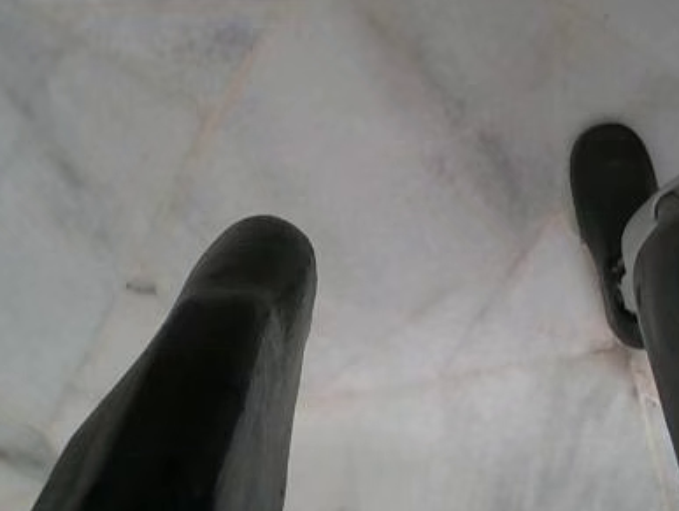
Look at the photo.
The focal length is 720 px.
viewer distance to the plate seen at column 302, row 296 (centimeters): Can't see any plate
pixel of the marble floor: column 209, row 16
